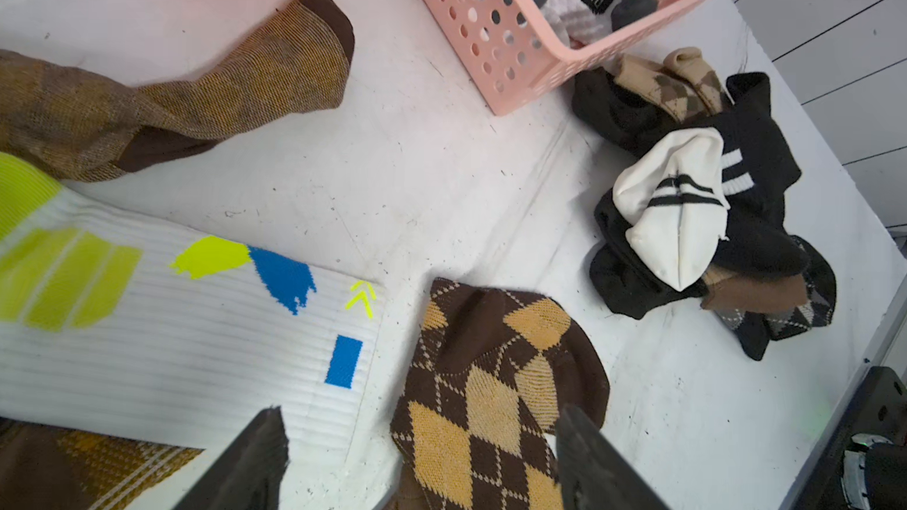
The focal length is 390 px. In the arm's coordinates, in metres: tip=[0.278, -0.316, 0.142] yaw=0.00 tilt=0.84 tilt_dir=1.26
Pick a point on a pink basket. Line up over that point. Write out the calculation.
Pink basket: at (512, 53)
Going straight down, the gripper lands at: (334, 382)
Gap right in the picture ≈ 0.093 m
Gap up in the picture ≈ 0.174 m
Picture right, in the arm's axes = (cos(yaw), sin(yaw)) = (cos(0.00), sin(0.00)) = (1.000, 0.000)
Picture up, in the arm's axes = (-sin(yaw), cos(yaw)) = (0.000, 1.000)
Move = gap right * picture right + gap up * picture up = 0.093 * (1.000, 0.000) + 0.174 * (0.000, 1.000) = (0.093, 0.174) m
New position = tip + move = (0.278, -0.316) + (0.093, 0.174) = (0.371, -0.142) m
Length of the move = sqrt(0.093^2 + 0.174^2) = 0.197 m
Lined up already (within 0.02 m)? 0.197 >= 0.02, so no
